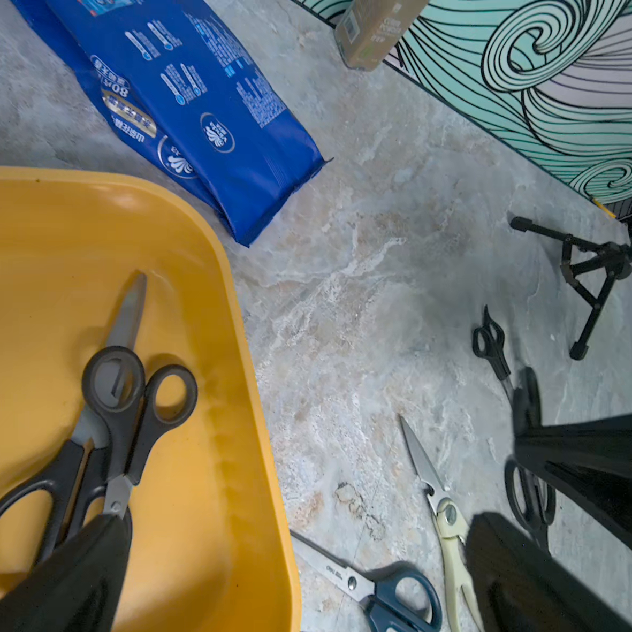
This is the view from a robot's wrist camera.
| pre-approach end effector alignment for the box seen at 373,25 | right: 7.1 centimetres and up: 17.1 centimetres |
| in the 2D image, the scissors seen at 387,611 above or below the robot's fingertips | below |
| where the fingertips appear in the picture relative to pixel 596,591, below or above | above |
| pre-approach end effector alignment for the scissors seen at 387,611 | right: 6.6 centimetres and down: 20.3 centimetres |
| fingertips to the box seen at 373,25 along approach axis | 35.0 centimetres |
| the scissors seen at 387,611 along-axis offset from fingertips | 8.4 centimetres |
